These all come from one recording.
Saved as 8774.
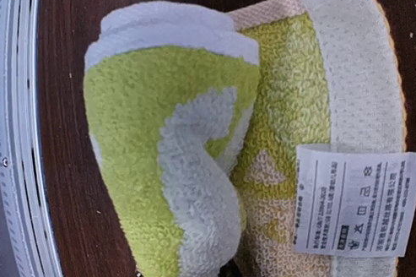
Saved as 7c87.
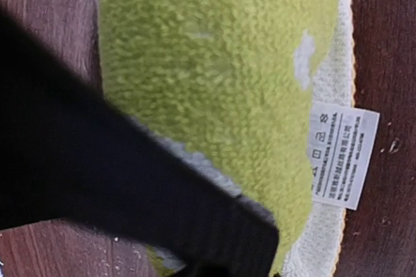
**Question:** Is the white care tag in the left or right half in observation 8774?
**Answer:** Right.

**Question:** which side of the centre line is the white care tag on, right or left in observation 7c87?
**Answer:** Right.

